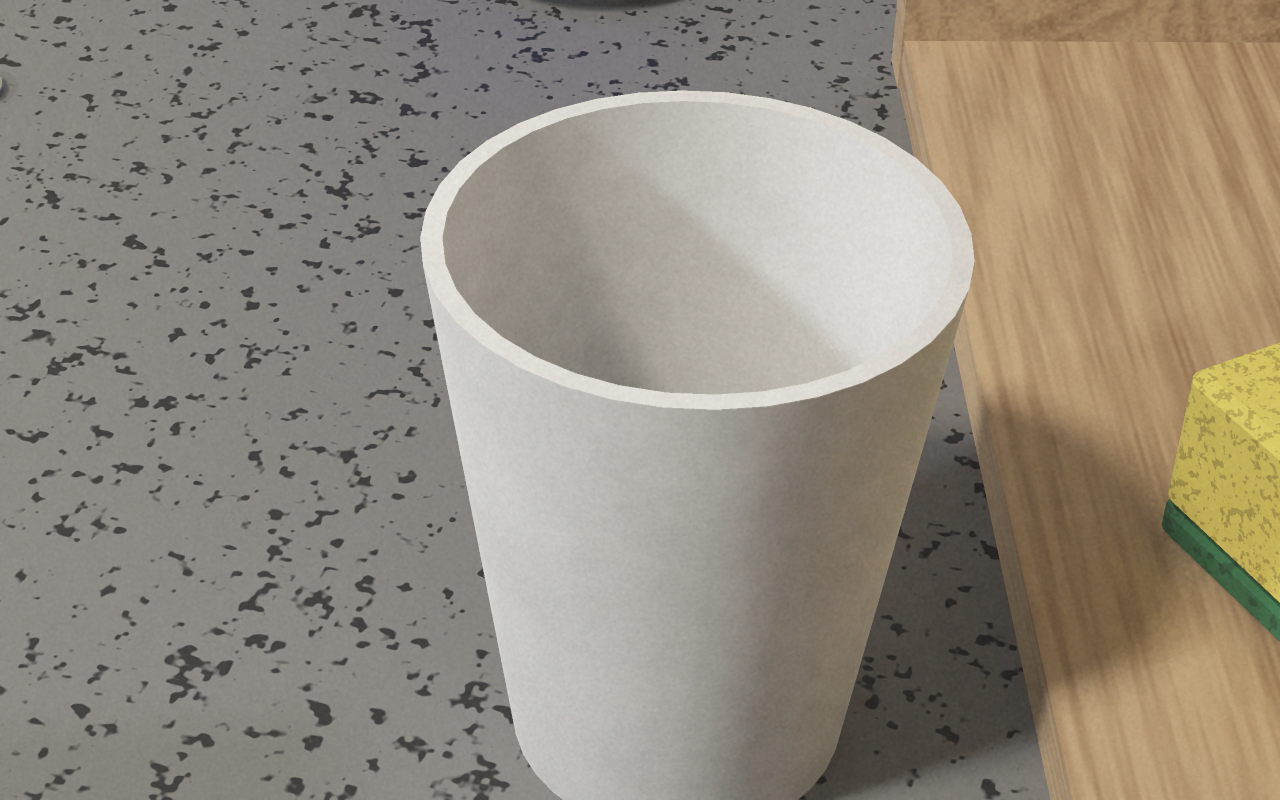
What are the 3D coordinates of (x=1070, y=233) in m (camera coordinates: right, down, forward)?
(0.086, -0.033, 0.469)

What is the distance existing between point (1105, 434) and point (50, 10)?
27.8 centimetres

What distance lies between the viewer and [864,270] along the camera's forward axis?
35.1 centimetres

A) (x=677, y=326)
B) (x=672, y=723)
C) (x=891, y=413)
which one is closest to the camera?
(x=891, y=413)

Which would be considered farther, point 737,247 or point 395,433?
point 395,433

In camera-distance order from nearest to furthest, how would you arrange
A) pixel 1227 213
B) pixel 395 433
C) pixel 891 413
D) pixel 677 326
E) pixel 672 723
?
pixel 891 413, pixel 672 723, pixel 677 326, pixel 395 433, pixel 1227 213

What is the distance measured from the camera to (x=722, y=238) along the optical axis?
0.362 meters

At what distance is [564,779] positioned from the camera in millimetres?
362

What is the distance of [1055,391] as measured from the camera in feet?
1.410

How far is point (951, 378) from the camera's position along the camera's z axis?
0.452m

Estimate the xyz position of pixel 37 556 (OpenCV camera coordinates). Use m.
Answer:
(-0.105, 0.027, 0.408)

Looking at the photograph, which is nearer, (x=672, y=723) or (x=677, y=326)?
(x=672, y=723)

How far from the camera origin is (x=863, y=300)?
1.157 ft

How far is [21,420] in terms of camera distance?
437 millimetres

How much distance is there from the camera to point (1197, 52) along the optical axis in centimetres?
52.6

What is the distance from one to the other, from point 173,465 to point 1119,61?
0.758ft

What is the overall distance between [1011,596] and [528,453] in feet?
0.402

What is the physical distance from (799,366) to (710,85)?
0.180 m

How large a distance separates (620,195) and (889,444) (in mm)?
67

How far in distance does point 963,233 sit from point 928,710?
3.71 inches

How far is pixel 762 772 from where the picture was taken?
354 mm

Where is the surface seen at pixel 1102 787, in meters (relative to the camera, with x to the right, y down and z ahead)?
(0.070, 0.059, 0.355)
